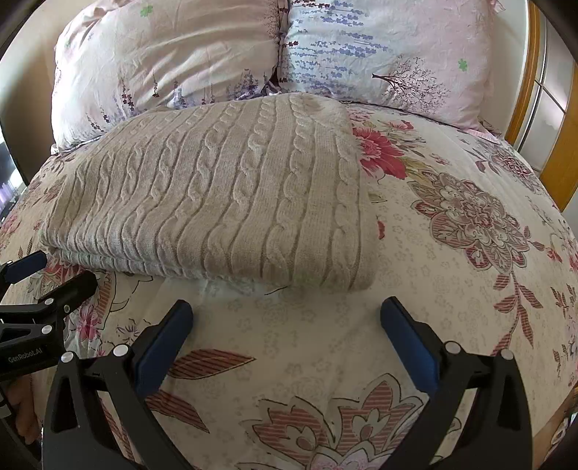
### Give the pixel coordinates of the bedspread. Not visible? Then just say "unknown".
x=453, y=255

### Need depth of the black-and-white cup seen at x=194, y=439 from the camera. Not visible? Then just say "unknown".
unknown

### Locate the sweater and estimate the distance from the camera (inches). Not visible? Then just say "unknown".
x=221, y=203, 4.4 inches

